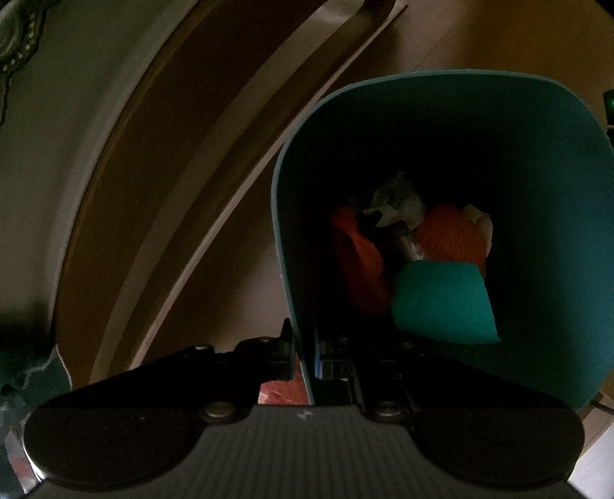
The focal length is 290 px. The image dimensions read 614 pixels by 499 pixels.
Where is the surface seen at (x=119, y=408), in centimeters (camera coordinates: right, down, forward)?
(-4.4, 3.4, 5.0)

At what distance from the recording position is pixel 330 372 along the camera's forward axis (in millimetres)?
102

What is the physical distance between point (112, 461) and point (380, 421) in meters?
0.057

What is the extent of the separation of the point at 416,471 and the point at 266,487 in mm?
26

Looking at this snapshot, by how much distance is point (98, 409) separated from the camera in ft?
0.156

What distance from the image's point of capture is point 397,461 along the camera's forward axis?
41 mm

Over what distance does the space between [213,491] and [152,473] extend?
12 mm

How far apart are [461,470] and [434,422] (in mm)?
15

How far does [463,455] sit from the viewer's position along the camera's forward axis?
0.039 meters

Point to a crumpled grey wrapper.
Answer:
[394, 199]

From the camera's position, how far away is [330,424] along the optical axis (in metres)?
0.053

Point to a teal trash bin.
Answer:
(537,161)

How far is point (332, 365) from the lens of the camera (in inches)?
3.99

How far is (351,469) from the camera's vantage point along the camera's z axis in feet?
0.132

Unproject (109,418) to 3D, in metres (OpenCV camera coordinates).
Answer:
(-0.045, 0.035, 0.046)

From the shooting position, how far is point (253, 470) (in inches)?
1.57
